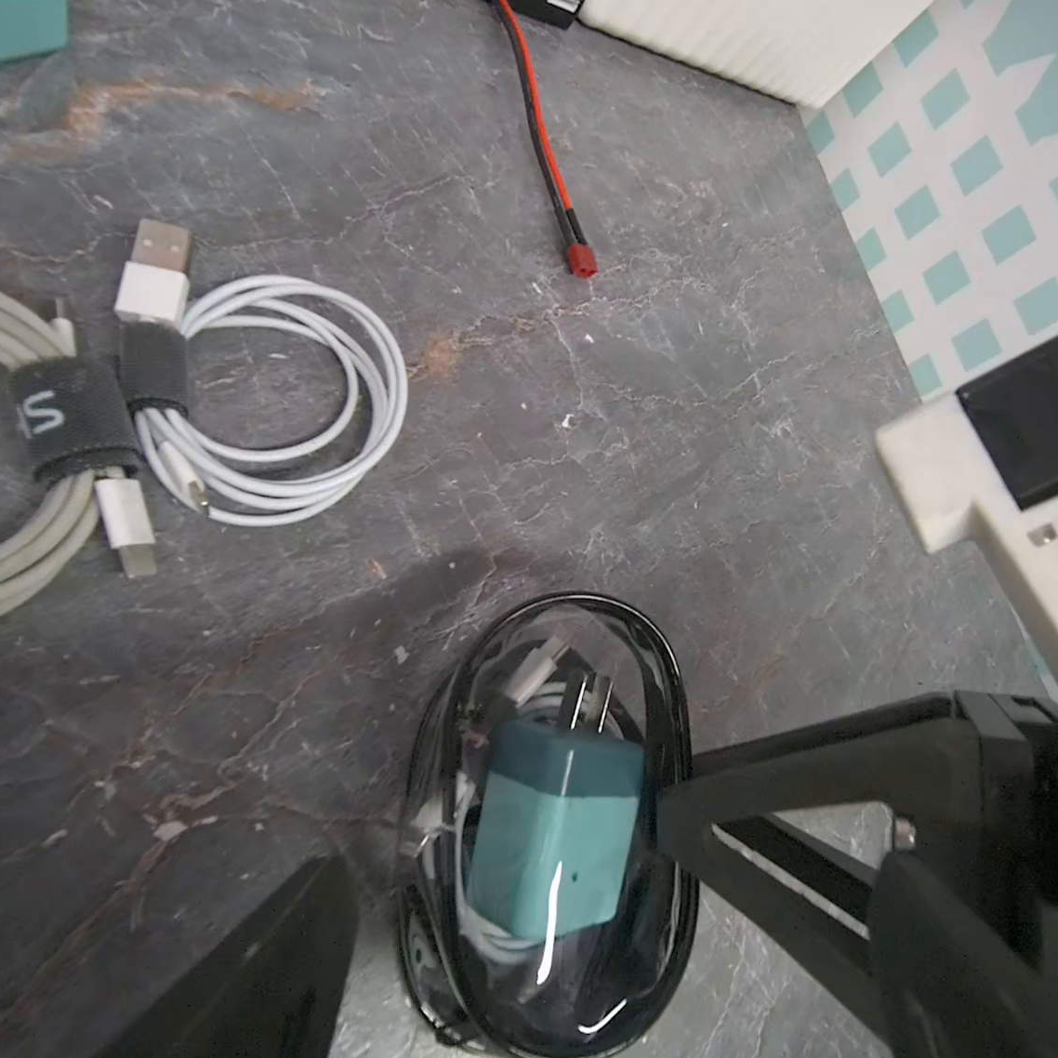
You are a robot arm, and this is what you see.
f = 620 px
Prompt: i wonder if the teal charger located at (x=562, y=780) is wider than 7.7 centimeters
Response: no

Prompt: Estimate depth: the teal charger located at (x=562, y=780). (in centimetres)
Response: 14.6 centimeters

